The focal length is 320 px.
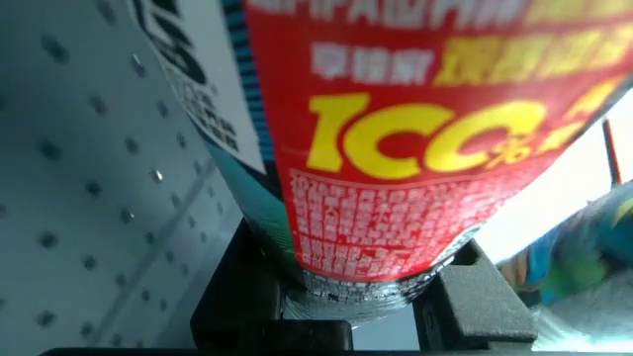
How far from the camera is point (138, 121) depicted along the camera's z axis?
15.4cm

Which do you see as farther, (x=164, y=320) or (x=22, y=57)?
(x=164, y=320)

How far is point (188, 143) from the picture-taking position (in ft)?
0.627

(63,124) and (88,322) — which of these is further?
(88,322)

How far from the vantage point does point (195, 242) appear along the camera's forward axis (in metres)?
0.221

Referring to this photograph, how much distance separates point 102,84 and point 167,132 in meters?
0.043

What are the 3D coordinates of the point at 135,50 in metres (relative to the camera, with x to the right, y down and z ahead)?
(-0.079, -0.056, 0.144)

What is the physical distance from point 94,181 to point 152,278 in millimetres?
77

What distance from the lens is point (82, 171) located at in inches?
5.25

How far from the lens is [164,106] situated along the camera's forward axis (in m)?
0.168

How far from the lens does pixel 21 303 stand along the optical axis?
12.3 centimetres

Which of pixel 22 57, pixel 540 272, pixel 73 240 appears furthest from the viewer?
pixel 540 272

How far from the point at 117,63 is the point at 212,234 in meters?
0.134

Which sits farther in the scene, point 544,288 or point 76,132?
point 544,288

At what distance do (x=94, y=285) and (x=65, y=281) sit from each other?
16 mm

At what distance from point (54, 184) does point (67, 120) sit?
0.025 metres

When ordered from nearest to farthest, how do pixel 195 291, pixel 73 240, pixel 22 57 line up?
pixel 22 57 → pixel 73 240 → pixel 195 291

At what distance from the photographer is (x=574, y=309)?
161 millimetres

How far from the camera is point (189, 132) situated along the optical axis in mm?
190

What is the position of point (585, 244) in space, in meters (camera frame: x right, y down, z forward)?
(0.117, 0.029, 0.144)

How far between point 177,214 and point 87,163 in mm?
69

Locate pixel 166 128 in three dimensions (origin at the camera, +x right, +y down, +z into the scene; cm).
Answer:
(-7.8, -2.7, 17.2)

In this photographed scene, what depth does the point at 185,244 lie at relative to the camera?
211 mm
